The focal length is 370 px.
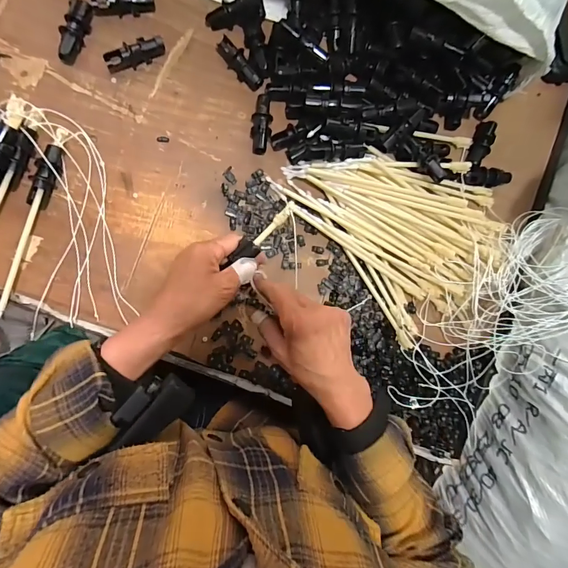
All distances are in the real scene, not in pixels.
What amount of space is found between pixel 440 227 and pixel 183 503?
1.285 ft

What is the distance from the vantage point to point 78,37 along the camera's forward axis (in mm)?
404

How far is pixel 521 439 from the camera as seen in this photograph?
1.531 ft

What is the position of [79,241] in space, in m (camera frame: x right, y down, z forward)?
(-0.225, -0.047, 0.403)

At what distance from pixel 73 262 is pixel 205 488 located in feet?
0.943

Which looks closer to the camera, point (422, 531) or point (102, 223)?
point (422, 531)

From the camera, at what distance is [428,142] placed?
0.467 m

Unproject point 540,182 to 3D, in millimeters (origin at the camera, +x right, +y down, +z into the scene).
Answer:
(352, -139, 501)

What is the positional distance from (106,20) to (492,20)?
1.398ft

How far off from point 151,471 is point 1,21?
1.621 feet

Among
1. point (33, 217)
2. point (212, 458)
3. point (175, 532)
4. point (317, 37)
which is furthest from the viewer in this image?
point (317, 37)

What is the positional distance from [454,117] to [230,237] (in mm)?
340

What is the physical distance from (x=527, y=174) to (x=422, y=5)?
0.851 feet

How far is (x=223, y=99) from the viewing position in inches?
17.46

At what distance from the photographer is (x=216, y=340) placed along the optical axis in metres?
0.424

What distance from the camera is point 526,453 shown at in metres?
0.459

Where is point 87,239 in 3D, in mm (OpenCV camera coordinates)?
(-216, -49, 404)

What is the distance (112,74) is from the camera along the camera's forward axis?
1.374ft

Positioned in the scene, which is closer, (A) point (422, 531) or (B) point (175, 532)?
(B) point (175, 532)

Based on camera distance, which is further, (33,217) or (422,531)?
(33,217)

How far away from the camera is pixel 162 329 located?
292mm

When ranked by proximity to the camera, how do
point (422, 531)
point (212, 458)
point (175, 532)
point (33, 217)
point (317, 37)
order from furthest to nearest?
point (317, 37) > point (33, 217) > point (422, 531) > point (212, 458) > point (175, 532)

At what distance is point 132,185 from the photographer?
0.419 m
